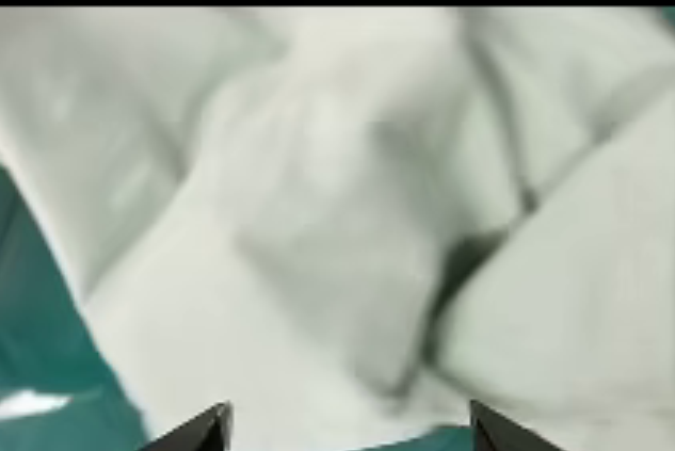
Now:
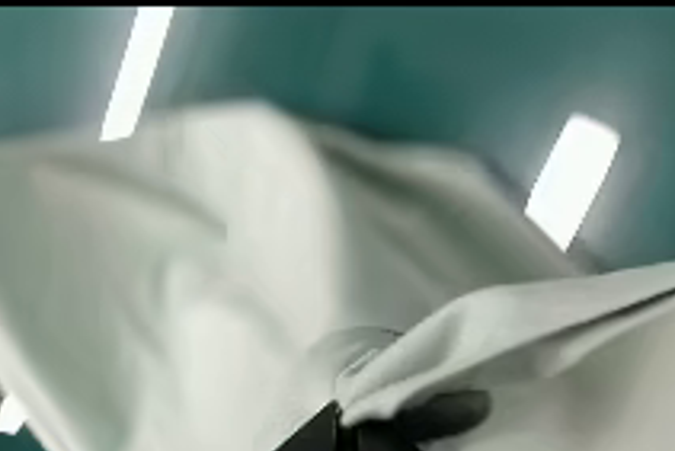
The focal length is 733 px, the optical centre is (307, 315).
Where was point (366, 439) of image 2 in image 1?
on the gripper
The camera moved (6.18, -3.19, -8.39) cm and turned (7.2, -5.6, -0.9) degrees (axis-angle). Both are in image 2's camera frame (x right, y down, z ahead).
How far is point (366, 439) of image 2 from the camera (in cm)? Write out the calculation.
Same point in image 1: it moves with the camera, so can't triangulate
Depth by eye ≈ 14.5 cm
